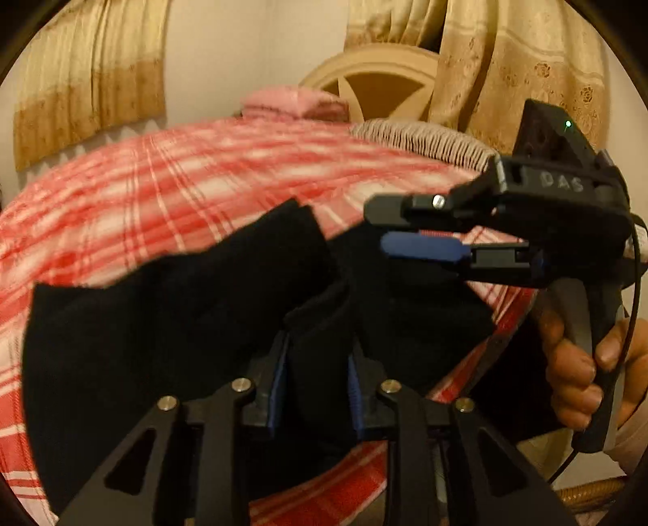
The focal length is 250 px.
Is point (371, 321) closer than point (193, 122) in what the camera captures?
Yes

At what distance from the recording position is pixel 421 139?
64.9 centimetres

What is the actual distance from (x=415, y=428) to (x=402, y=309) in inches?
4.04

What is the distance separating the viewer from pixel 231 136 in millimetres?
645

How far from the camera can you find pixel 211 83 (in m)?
1.434

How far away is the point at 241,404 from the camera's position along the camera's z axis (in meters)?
0.072

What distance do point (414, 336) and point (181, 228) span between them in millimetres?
238

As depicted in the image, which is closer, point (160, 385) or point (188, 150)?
point (160, 385)

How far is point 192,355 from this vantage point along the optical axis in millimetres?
119

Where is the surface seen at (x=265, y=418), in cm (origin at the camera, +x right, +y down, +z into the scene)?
(-1.6, 4.4, 6.7)

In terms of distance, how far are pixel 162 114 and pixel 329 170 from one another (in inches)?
74.50

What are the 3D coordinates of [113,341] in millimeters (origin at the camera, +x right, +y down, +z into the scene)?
(-123, 40, 110)

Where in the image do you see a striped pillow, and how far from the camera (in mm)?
(425, 140), 641 mm

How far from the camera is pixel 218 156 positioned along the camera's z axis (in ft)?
1.465

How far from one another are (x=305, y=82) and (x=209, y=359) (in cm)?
184.0

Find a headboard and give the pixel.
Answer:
(376,77)

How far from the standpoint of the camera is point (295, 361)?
0.354 ft

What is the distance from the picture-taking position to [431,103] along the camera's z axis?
786 mm

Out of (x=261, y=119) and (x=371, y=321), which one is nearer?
(x=371, y=321)
